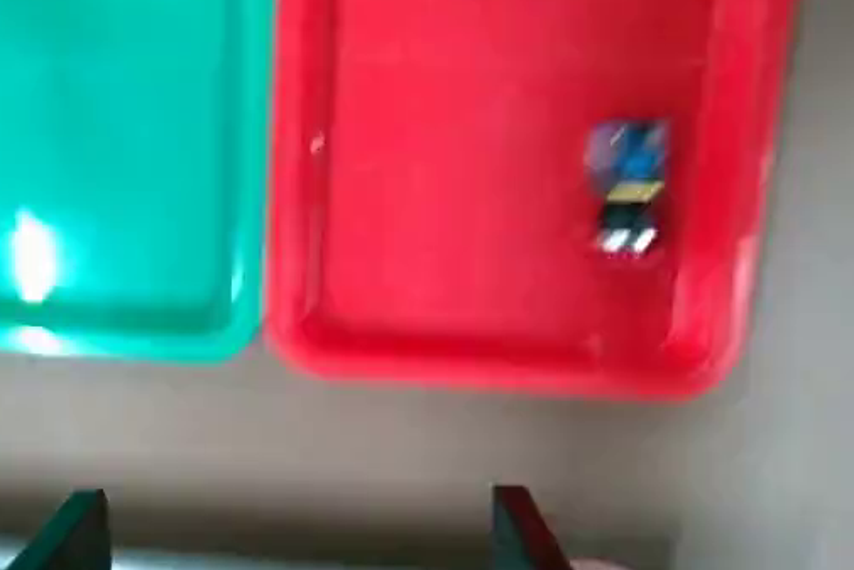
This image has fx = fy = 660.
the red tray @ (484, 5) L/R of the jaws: Right
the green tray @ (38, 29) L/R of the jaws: Left
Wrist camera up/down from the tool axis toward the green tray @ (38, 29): Up
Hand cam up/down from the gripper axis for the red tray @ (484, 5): Up
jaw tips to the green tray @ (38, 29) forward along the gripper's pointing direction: 24.5 cm
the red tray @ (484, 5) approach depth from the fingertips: 23.1 cm
